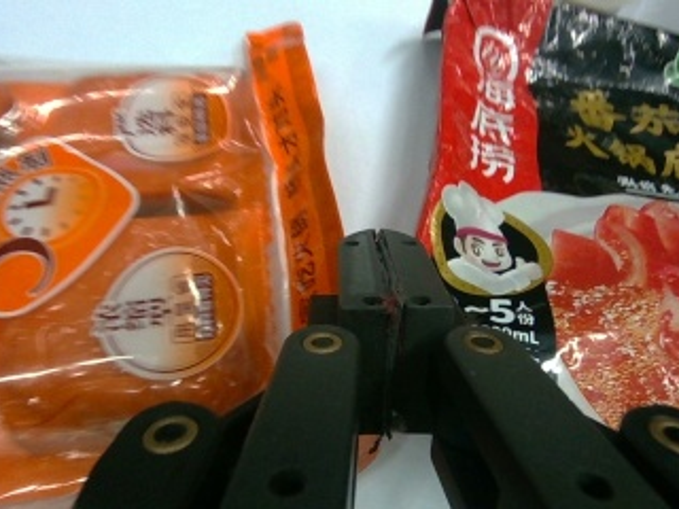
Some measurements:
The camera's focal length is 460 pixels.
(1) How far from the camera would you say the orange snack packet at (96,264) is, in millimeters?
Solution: 121 millimeters.
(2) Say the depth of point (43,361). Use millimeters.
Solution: 109 millimeters, roughly.
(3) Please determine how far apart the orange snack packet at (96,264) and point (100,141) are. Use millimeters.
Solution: 45 millimeters or so.
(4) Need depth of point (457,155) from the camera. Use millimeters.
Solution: About 151 millimeters.
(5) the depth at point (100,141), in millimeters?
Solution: 142 millimeters, roughly.
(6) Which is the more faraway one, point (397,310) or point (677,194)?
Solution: I think point (677,194).
